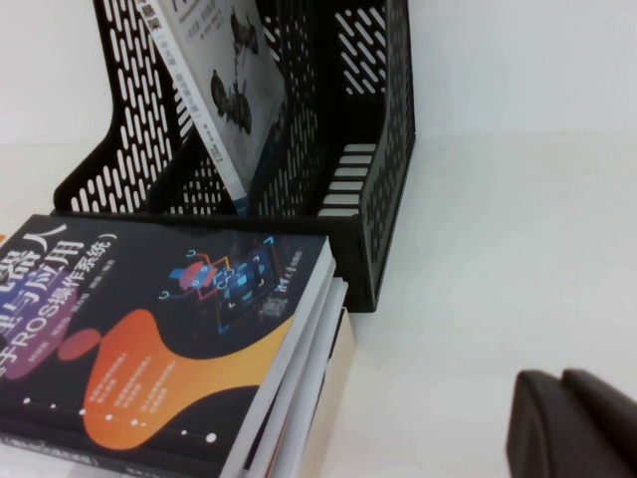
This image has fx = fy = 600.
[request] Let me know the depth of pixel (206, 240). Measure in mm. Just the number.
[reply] 405
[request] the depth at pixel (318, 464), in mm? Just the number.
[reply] 363
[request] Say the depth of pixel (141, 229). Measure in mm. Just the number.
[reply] 422
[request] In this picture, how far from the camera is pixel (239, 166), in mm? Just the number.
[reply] 488
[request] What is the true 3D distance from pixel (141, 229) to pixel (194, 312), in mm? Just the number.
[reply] 98
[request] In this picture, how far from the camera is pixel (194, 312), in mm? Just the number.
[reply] 356
